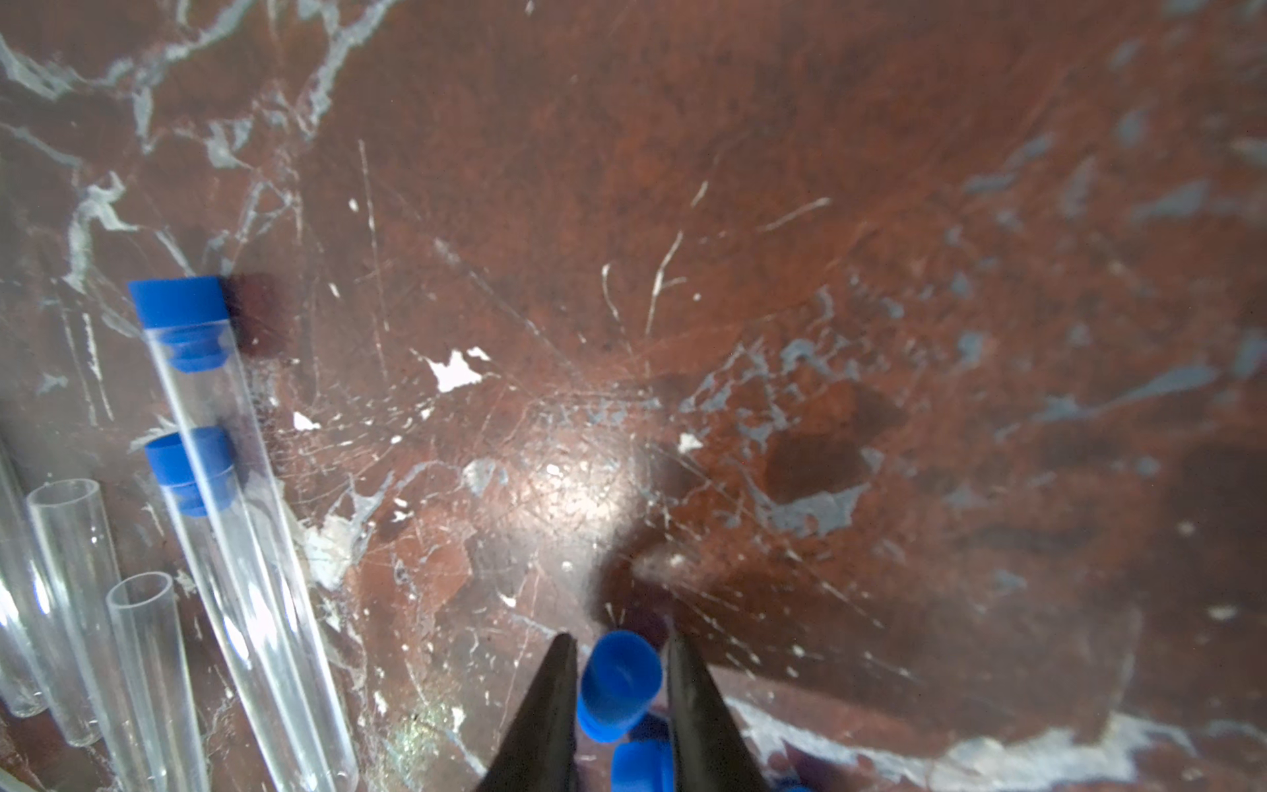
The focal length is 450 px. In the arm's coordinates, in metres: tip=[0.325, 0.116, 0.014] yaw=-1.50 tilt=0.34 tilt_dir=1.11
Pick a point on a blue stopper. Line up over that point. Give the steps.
Blue stopper: pixel (618, 680)
Spot straight below the gripper: (625, 639)
Offset right in the image ≈ 0.001 m
Offset up in the image ≈ -0.005 m
Image right, in the arm's axes = (cos(yaw), sin(yaw)) = (cos(-1.50), sin(-1.50)) = (0.071, -0.997)
Image up, in the arm's axes = (-sin(yaw), cos(yaw)) = (0.997, 0.071)
Move = offset right · image right + offset up · image up = 0.001 · (0.071, -0.997) + (-0.005) · (0.997, 0.071) = (-0.005, -0.001) m
Target = tip + move = (0.325, 0.116) + (-0.005, -0.001) = (0.320, 0.115) m
Distance to move = √((-0.005)² + (-0.001)²) = 0.005 m
Lined up before the move (within 0.02 m)? 0.005 < 0.02, so yes
